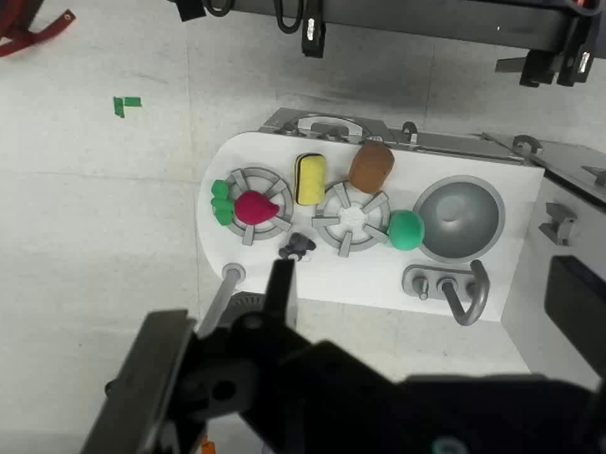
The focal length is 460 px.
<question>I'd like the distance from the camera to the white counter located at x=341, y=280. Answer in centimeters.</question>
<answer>84.9 cm.</answer>
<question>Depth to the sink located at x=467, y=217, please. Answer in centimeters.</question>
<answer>Depth: 79.1 cm.</answer>
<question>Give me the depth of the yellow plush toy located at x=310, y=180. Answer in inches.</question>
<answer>About 29.4 in.</answer>
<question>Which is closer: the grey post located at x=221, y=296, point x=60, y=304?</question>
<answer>The grey post located at x=221, y=296, by the look of it.</answer>
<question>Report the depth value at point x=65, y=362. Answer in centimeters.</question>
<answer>Around 155.6 cm.</answer>
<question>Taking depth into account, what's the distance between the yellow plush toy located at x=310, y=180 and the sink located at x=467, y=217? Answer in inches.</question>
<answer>Estimated: 11.2 in.</answer>
